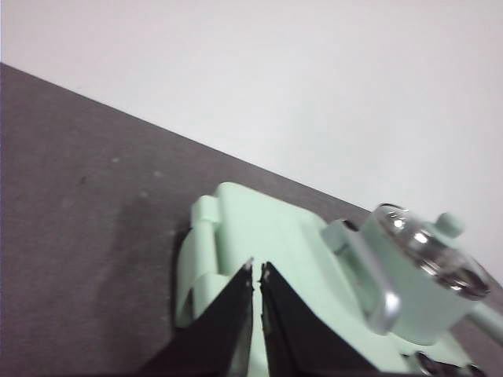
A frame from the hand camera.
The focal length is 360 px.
How far must I push the gripper forward so the fingertips line up with the point @ x=266, y=236? Looks like 231 millimeters.
Exercise: find the lateral displacement from the fingertips to the point @ x=266, y=236. Just about 9 millimeters to the right.
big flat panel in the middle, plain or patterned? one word Plain
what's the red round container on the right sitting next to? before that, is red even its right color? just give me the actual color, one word Green
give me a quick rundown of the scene A pale mint green appliance-like object with a flat panel sits on a dark brownish surface, with a round lidded container with a shiny metallic top at its right side. Behind it is a plain light wall. Dark gripper tips poke in at the bottom of the frame.
